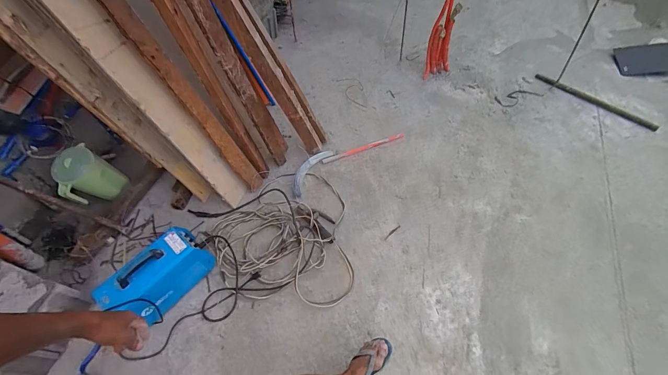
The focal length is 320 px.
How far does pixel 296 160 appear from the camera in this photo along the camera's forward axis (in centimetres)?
163.2

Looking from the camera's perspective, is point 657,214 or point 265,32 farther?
point 657,214

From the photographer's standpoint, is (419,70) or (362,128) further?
(419,70)

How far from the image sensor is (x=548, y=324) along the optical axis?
1.193 metres

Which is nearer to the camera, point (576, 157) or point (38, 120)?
point (38, 120)

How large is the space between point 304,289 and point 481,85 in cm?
159.0

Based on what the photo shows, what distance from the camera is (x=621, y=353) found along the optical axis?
3.770 ft

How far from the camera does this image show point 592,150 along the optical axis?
5.430ft

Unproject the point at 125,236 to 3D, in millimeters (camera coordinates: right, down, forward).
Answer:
(-923, 219, 1432)

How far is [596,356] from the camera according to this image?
1.140 metres

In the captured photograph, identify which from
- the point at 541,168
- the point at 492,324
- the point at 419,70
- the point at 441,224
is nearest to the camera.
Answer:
the point at 492,324

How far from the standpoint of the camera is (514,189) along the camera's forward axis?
152.5cm

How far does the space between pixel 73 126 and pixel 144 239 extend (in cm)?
59.7

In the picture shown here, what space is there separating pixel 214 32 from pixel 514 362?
5.011 feet

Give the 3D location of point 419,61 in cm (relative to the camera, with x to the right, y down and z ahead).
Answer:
(57.1, -83.8, 214.5)

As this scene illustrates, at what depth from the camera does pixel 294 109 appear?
1444 millimetres

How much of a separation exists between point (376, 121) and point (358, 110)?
131 mm

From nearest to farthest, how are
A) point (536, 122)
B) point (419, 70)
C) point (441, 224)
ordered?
point (441, 224) → point (536, 122) → point (419, 70)

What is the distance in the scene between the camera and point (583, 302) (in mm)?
1244

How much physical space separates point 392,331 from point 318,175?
2.530 ft

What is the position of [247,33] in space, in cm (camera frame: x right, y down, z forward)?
(-31.0, -55.2, 115.9)

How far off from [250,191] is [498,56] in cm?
185.9

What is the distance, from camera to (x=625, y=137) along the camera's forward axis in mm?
1678
